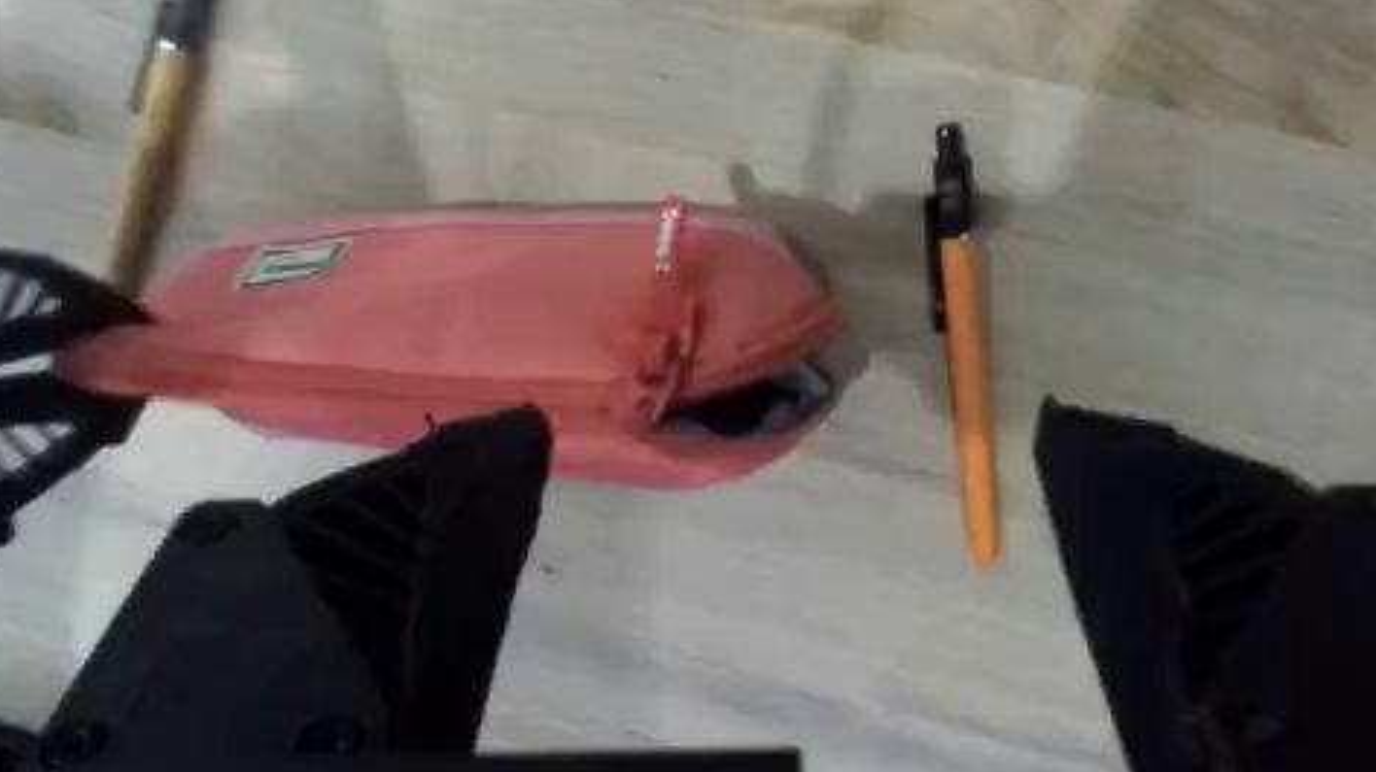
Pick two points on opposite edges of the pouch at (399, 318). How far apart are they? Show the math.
Physical size: about 22.5 cm
Edge pixels: (153, 296), (858, 360)
Size in pixels = sqrt((858 - 153)^2 + (360 - 296)^2) = 708 px
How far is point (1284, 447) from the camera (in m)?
0.33
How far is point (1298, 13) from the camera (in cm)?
29.1
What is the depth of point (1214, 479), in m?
0.15
